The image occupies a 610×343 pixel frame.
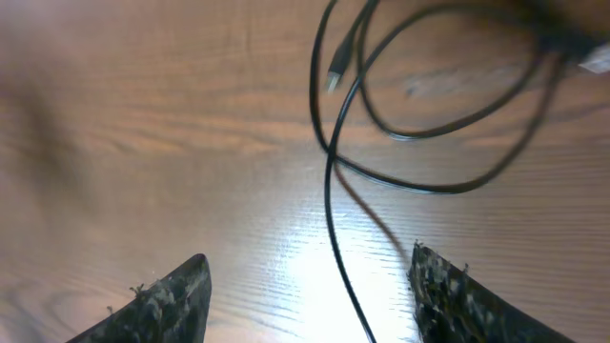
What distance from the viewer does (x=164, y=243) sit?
33.5cm

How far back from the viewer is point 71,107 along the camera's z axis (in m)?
0.357

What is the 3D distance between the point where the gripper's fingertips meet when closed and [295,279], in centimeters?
20.0

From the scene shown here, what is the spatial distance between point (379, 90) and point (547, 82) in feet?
0.349

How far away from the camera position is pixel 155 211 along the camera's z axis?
33.4cm

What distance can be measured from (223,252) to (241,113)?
5.48 inches

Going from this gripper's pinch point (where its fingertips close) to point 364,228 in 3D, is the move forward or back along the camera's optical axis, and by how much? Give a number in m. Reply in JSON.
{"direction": "forward", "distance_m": 0.160}

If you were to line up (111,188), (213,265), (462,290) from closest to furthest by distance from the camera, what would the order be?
1. (462,290)
2. (213,265)
3. (111,188)

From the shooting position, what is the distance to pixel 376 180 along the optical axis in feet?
0.805

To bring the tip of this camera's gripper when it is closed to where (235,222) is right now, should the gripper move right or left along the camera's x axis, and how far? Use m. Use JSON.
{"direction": "left", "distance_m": 0.064}

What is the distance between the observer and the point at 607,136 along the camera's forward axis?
0.626ft

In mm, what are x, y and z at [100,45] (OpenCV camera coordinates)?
(-216, -134, 328)

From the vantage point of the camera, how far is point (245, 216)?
0.294 m

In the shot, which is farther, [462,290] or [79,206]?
[79,206]

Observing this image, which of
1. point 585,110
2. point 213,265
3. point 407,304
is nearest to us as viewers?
point 585,110

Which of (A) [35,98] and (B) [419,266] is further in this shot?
(A) [35,98]

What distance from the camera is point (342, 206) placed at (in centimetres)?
25.8

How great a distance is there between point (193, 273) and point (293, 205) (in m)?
0.192

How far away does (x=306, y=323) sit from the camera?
0.286 metres

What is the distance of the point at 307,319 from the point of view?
11.24 inches

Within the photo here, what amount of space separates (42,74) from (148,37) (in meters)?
0.172

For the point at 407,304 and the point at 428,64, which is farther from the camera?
the point at 407,304

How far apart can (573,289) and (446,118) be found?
14.3 cm

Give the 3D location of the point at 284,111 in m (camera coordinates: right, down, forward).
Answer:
(-0.015, -0.050, 0.265)

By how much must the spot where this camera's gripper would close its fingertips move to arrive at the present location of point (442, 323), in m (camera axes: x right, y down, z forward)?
(0.037, 0.005, -0.015)

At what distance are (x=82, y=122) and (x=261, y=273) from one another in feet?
0.890

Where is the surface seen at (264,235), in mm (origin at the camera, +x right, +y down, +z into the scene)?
(-35, 61, 289)
